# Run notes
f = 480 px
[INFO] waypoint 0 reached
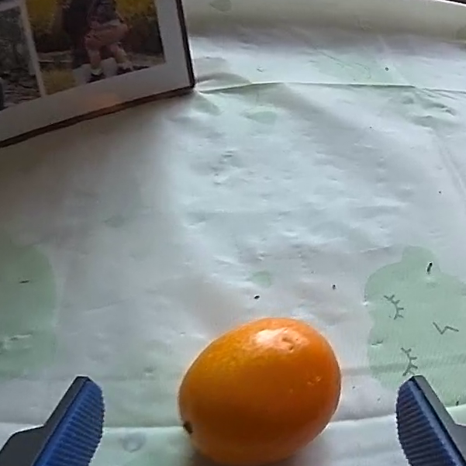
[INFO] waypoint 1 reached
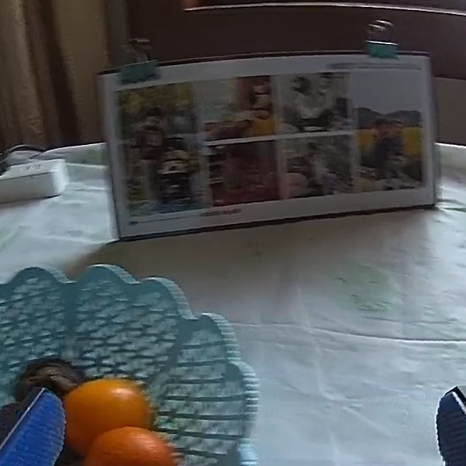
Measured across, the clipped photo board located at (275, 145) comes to 14cm.
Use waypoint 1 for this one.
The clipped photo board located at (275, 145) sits 40cm from the camera.
